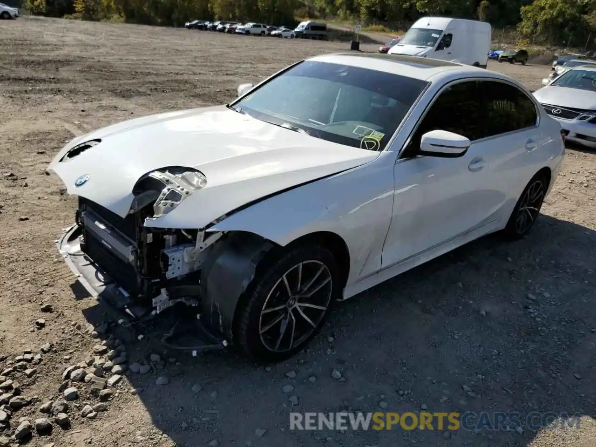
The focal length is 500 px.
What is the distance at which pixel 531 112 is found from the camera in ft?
15.7

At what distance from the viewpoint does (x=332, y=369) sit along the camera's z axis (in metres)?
3.16

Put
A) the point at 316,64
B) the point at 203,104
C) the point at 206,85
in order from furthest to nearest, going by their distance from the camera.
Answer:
the point at 206,85 > the point at 203,104 > the point at 316,64

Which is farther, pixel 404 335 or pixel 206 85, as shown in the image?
pixel 206 85

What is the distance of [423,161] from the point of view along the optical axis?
11.4ft

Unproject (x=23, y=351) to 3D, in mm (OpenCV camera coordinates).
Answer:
(-1681, 785, 3053)

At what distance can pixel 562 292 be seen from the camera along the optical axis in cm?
436

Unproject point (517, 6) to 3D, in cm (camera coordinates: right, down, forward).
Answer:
(2956, -2918, 6712)

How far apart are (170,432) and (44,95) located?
9.69 metres

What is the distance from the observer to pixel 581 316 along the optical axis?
13.1 feet

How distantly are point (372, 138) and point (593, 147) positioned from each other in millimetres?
8127

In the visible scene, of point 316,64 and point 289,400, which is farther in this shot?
point 316,64

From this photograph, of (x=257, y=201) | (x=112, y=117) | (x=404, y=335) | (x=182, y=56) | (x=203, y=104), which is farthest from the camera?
(x=182, y=56)

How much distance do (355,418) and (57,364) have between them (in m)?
1.79

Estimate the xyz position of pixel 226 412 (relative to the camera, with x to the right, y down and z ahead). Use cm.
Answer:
(-39, 104, 275)

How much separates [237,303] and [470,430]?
58.9 inches

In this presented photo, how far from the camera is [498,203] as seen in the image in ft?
14.7

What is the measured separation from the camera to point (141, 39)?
30156 mm

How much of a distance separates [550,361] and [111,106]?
9.01 meters

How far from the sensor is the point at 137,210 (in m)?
2.70

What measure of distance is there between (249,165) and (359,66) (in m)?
1.59

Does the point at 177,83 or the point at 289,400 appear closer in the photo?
the point at 289,400

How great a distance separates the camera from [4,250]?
13.6ft
